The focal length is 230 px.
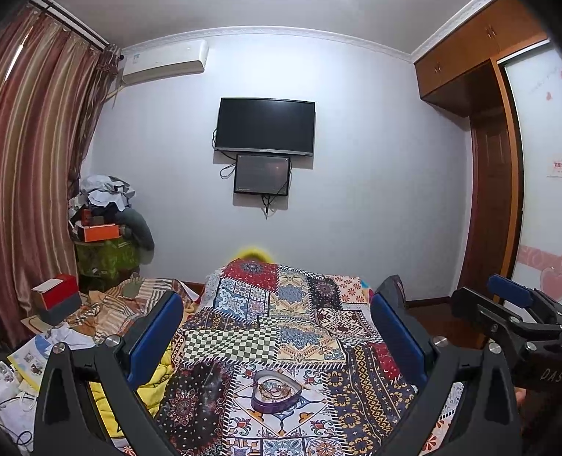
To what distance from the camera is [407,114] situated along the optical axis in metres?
1.650

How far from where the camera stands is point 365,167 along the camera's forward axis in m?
1.703

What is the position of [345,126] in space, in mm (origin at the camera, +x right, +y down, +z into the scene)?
(523, -826, 1654)

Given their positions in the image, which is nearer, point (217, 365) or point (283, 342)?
point (217, 365)

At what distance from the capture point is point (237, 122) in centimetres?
156.1

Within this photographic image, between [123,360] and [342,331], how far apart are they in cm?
81.3

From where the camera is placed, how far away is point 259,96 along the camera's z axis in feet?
5.242

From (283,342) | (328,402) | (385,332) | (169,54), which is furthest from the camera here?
(169,54)

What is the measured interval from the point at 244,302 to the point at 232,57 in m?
1.942

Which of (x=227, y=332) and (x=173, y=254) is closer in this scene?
(x=227, y=332)

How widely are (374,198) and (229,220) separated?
3.870ft

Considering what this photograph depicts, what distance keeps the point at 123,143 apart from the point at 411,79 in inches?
111.37

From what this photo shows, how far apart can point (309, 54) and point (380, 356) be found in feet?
7.099

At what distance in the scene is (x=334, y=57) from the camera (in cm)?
156.3

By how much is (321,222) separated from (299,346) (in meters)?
1.309

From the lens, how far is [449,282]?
188.7cm

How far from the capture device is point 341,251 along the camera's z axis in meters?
1.790

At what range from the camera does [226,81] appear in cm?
156.8

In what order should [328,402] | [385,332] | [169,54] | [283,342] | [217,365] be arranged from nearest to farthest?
[385,332] < [328,402] < [217,365] < [283,342] < [169,54]

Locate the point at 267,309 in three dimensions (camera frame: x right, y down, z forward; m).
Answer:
(-0.052, 0.319, 0.843)

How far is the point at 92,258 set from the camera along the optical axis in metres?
1.230

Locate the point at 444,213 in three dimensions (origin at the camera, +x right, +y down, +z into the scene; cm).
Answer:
(160.1, -14.6, 178.3)
